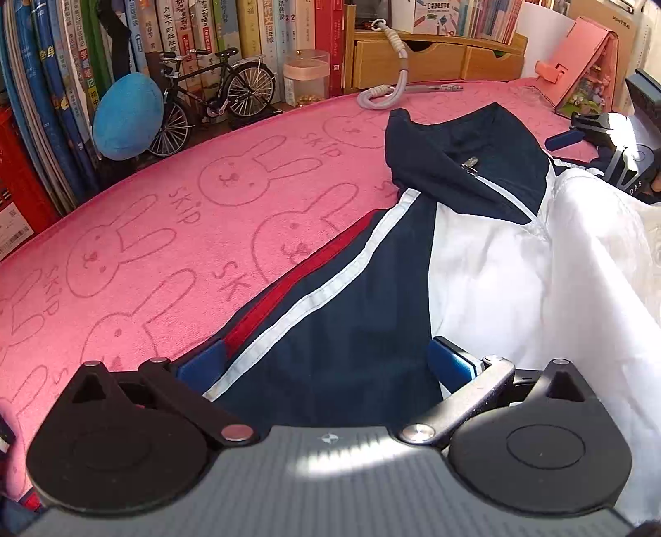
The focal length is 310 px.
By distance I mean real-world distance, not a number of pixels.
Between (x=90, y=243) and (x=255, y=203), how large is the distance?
5.80 inches

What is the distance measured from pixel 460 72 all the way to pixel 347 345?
1.729 feet

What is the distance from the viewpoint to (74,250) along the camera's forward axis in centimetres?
19.5

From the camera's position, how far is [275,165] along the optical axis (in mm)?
257

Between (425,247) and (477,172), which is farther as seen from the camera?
(477,172)

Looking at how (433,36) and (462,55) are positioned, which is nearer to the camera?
(433,36)

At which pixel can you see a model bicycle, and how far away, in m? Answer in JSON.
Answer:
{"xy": [211, 99], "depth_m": 0.280}

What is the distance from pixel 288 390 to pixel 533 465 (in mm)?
112

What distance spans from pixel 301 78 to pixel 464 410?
1.169 ft

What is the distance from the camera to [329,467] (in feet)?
0.162

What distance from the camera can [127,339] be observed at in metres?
0.153

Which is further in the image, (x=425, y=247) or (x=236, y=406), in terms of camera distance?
(x=425, y=247)

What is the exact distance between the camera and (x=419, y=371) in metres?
0.139

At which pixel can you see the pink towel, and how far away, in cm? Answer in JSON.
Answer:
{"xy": [165, 231], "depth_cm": 20.8}

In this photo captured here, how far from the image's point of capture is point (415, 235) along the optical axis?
0.607ft

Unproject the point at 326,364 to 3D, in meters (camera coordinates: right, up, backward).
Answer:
(-0.001, -0.046, -0.143)

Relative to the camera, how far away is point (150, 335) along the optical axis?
15.6 cm

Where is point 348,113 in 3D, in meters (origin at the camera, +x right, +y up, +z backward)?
(0.022, 0.178, -0.326)

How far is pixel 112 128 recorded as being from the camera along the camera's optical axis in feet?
0.615
